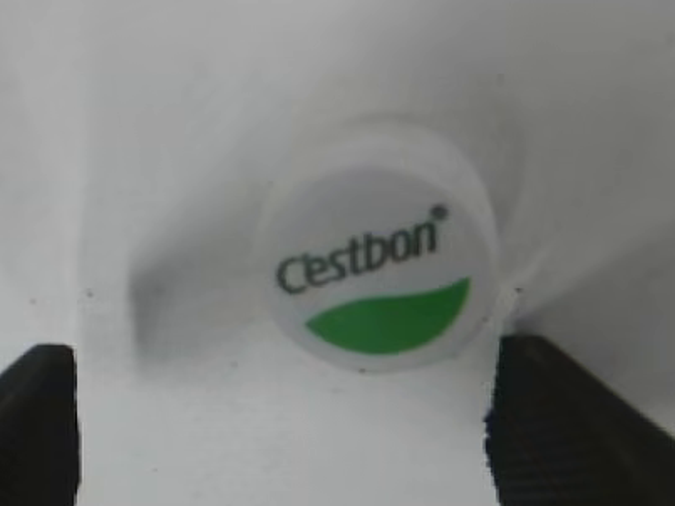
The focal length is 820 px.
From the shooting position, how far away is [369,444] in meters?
0.127

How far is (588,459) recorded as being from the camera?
0.296ft

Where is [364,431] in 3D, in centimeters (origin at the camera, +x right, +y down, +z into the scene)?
(0.4, 2.7, 12.6)

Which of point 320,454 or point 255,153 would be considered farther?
point 320,454

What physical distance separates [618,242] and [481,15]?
0.110 ft

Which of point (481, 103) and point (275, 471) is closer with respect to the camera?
point (481, 103)

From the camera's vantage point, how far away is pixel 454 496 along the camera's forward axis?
12.9cm

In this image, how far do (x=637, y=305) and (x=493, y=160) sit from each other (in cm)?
2.8

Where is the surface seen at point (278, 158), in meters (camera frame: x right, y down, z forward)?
(-0.008, -0.012, 0.106)

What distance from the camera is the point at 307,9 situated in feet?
0.315

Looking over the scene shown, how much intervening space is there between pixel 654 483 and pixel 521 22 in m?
0.051

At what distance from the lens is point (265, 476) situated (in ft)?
0.435

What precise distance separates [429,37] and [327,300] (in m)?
0.034

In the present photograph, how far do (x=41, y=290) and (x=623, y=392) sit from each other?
0.085m

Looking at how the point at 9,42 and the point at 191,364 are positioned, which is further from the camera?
the point at 191,364

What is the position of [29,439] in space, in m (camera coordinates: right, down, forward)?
(-0.038, 0.023, 0.100)

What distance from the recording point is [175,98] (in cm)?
10.3

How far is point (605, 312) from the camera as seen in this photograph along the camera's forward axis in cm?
11.0

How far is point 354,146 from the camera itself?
99mm

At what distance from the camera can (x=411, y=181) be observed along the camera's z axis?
9.3 centimetres
